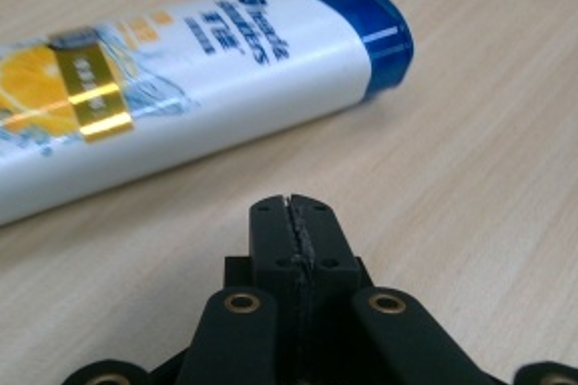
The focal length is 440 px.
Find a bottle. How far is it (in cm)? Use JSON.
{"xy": [3, 131], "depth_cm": 11.4}
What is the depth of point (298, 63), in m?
0.134
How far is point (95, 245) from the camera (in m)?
0.137
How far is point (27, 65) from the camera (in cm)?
12.2
